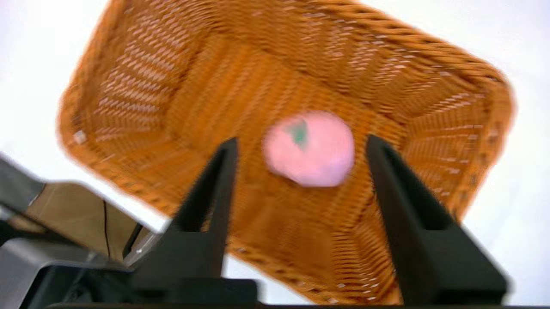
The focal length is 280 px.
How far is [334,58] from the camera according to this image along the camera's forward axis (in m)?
0.28

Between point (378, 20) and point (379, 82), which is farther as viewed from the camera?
point (379, 82)

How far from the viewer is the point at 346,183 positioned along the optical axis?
0.32 m

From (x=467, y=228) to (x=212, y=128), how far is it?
310mm

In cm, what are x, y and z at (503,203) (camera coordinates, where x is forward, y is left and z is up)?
(29.6, -24.5, -5.3)

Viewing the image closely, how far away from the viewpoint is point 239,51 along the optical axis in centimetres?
34.3

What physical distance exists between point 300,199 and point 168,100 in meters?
0.20

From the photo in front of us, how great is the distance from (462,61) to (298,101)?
166 mm

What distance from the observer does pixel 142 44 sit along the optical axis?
27.8 cm

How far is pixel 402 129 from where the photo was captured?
0.32 metres

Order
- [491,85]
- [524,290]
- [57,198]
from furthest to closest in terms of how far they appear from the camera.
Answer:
[57,198] > [524,290] > [491,85]

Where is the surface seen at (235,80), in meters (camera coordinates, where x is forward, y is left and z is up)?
(0.341, 0.050, 0.091)

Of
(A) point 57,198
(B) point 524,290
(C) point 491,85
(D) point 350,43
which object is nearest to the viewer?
(C) point 491,85

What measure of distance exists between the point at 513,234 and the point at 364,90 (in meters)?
0.22

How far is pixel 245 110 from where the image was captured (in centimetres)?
33.6

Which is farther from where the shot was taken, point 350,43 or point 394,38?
point 350,43

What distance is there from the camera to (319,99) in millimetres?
328

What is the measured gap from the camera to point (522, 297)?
11.33 inches

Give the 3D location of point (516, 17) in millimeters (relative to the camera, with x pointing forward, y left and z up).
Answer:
(308, -268, 153)

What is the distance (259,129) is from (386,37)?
0.17 m

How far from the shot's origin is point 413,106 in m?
0.28

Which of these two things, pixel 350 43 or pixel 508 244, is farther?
pixel 508 244

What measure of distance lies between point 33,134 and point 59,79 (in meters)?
0.09
